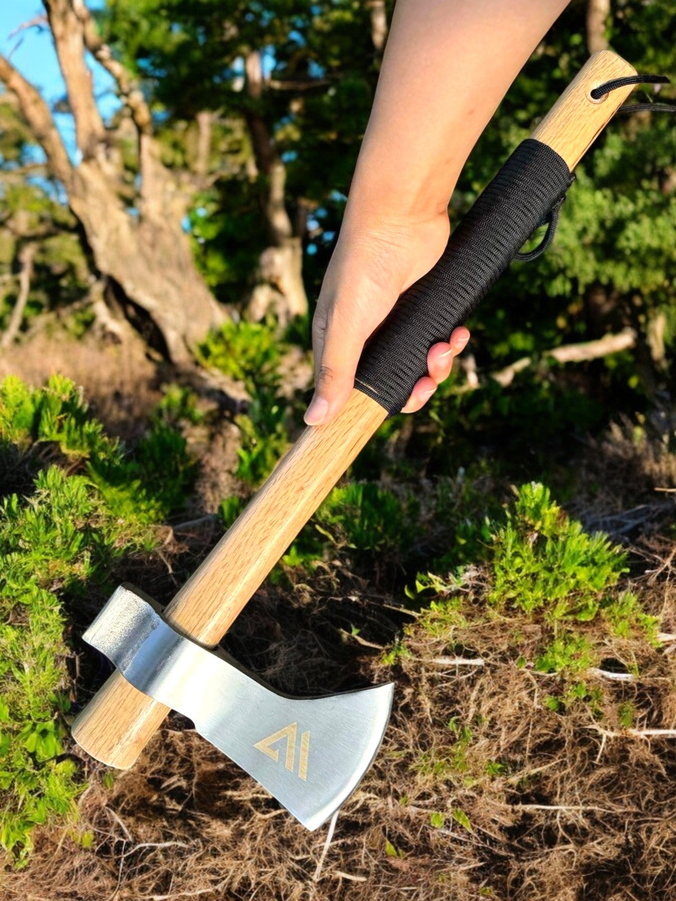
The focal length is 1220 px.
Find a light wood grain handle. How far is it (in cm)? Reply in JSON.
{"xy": [300, 483], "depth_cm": 59.2}
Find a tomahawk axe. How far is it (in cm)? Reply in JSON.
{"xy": [289, 499], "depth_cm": 59.1}
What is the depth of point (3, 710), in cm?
66.2
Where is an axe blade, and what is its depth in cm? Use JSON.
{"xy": [249, 709], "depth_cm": 59.8}
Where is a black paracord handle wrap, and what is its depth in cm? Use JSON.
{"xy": [462, 273], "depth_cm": 61.2}
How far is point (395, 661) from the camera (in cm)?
72.7
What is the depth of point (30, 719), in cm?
67.4
